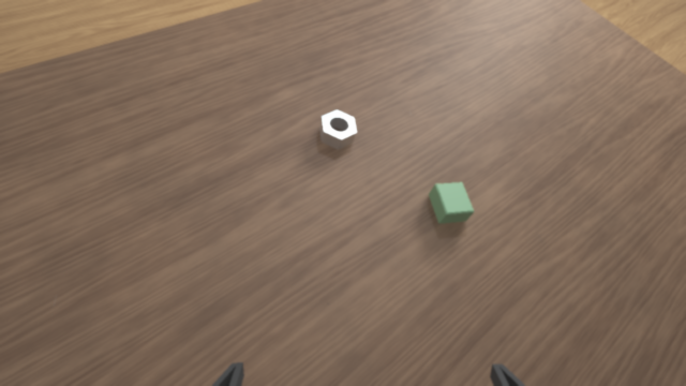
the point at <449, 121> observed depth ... 19 in
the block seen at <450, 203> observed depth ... 15 in
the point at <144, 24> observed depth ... 58 in
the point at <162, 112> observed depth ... 16 in
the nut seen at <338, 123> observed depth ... 17 in
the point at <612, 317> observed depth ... 15 in
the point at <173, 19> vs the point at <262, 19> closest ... The point at <262, 19>
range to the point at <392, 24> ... 22 in
